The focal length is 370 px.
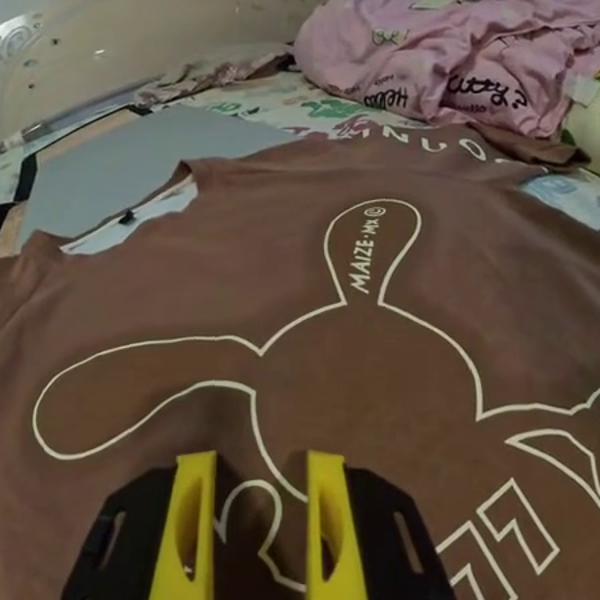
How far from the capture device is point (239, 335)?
239 millimetres

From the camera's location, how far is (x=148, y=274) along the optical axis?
0.310 meters

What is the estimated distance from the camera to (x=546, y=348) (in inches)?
8.76

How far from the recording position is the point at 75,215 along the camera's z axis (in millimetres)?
506

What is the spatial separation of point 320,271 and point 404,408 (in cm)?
12.3

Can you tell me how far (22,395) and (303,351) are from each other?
20.4cm

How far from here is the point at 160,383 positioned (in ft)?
0.711

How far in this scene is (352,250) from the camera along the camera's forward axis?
0.294 meters

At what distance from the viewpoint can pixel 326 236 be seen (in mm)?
315

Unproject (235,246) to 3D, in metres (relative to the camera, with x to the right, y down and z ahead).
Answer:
(-0.053, -0.047, 0.324)

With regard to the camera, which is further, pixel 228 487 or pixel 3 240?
pixel 3 240

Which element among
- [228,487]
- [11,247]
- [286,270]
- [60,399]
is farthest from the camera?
[11,247]

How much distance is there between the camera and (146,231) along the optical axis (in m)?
0.371

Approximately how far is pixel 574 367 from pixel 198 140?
26.66 inches

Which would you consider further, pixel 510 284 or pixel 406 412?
pixel 510 284

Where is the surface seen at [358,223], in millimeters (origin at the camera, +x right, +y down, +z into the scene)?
(48, -66, 324)

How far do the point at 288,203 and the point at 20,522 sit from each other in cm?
34.2

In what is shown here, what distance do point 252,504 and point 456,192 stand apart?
0.342 meters

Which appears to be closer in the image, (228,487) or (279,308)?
(228,487)

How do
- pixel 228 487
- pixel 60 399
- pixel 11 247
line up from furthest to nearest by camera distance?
pixel 11 247 > pixel 60 399 > pixel 228 487

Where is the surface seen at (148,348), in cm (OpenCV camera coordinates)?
(-10.1, 2.8, 24.1)

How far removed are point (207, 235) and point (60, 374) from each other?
0.576 ft

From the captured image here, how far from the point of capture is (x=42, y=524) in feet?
0.496
